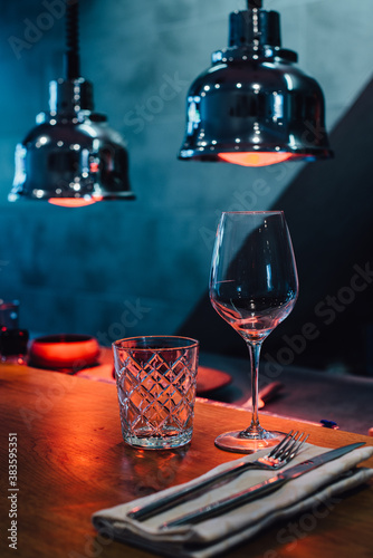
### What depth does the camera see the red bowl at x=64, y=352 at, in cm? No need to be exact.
189 centimetres

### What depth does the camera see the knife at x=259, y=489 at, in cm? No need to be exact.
95 centimetres

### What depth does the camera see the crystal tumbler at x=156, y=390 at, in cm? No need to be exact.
112 centimetres

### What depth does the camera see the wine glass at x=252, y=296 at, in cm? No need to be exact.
111 centimetres

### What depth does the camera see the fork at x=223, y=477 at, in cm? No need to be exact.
98 centimetres

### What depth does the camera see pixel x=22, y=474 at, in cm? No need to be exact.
106 centimetres

